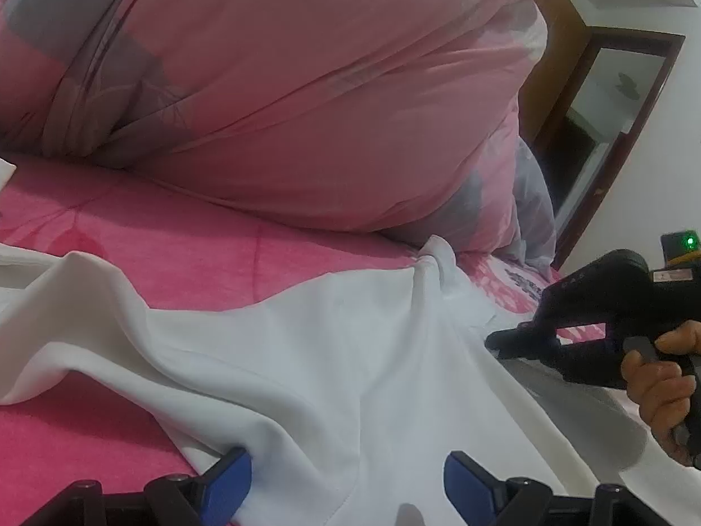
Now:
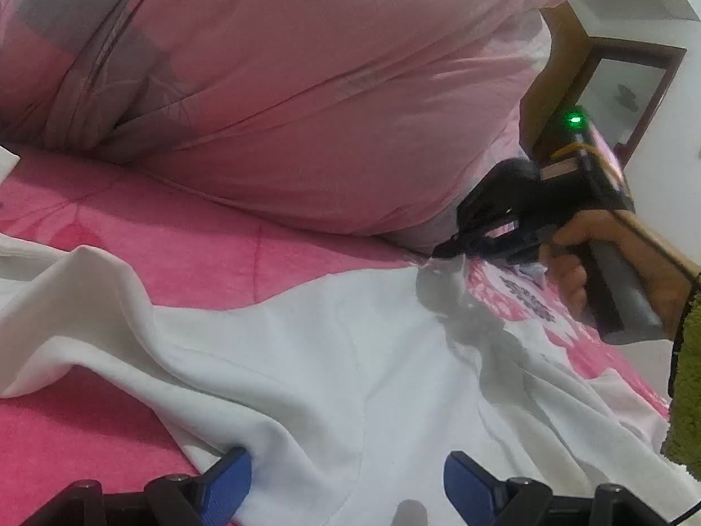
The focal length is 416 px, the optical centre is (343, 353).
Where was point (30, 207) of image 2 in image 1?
[29, 215]
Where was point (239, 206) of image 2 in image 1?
[238, 207]
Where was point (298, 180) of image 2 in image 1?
[296, 178]
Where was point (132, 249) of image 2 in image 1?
[130, 253]
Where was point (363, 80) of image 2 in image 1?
[357, 76]
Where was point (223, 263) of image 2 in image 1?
[222, 264]
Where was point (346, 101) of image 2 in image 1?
[341, 98]
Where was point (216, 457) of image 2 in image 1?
[215, 458]
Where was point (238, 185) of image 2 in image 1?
[236, 186]
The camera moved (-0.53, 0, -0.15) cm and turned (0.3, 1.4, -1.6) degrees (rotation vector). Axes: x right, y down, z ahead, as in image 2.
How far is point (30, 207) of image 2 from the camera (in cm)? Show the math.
Match in image 1: (29, 215)
Lens distortion: too large to triangulate
Depth ≈ 20.8 cm
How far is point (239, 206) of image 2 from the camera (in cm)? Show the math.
Match in image 1: (238, 207)
Lens distortion: too large to triangulate
Depth ≈ 34.4 cm
